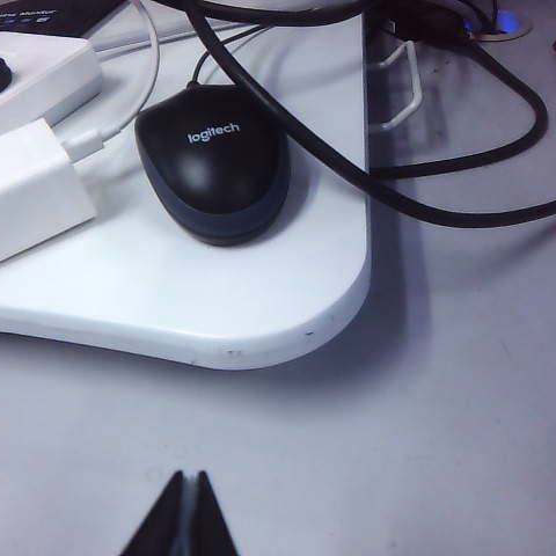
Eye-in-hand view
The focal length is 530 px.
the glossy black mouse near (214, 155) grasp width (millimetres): 54
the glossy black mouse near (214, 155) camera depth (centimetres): 19.6
